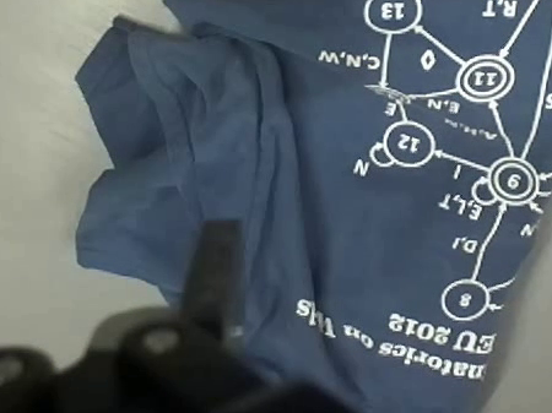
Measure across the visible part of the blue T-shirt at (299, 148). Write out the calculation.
Physical size ≈ 27.9 cm
Opposite edges: (81, 69), (533, 234)
Size in pixels = √((533 - 81)² + (234 - 69)²) = 481 px
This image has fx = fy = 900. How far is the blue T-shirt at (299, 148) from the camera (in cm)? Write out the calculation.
Distance = focal length · physical size / size in pixels = 900 · 27.9 / 481 = 52.2 cm
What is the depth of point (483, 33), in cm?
44.2
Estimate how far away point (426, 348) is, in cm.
54.1
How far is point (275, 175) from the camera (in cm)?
51.8
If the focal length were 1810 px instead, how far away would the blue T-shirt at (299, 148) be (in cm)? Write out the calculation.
Distance = focal length · physical size / size in pixels = 1810 · 27.9 / 481 = 105.0 cm
